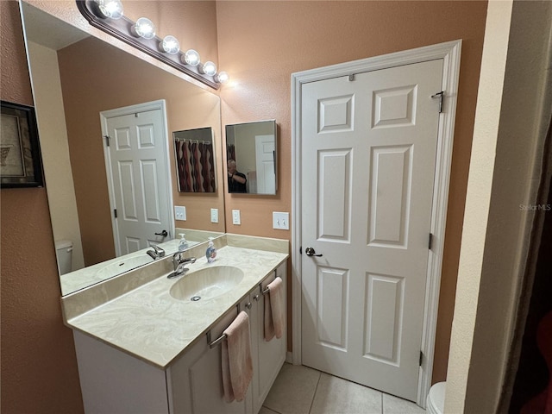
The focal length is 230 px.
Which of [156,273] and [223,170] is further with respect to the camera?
[223,170]

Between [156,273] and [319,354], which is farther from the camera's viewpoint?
[319,354]

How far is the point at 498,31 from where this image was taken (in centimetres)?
41

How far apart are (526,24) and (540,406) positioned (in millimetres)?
657

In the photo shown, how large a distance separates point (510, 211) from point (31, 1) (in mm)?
1501

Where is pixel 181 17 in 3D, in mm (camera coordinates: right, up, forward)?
(-586, 1174, 1415)

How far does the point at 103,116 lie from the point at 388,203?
1566 millimetres

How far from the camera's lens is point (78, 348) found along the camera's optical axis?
0.94m

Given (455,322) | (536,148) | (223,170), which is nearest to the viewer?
(536,148)

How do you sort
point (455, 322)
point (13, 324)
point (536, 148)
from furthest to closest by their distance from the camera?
point (13, 324) > point (455, 322) > point (536, 148)

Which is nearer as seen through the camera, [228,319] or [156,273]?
[228,319]

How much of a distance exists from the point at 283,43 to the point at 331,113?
59cm

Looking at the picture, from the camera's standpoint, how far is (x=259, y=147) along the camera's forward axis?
164cm

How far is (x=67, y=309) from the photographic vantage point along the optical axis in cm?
91

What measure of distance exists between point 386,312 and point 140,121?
73.4 inches

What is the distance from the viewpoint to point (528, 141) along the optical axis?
379 millimetres

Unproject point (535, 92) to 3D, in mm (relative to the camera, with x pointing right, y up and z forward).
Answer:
(420, 185, 370)

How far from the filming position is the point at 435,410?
3.58ft

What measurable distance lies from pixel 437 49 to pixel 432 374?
187 centimetres

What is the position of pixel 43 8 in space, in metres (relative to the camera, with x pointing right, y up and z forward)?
(-0.84, 0.71, 0.82)

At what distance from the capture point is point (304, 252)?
1.64 meters

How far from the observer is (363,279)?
1.49 m

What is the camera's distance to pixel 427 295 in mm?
1360
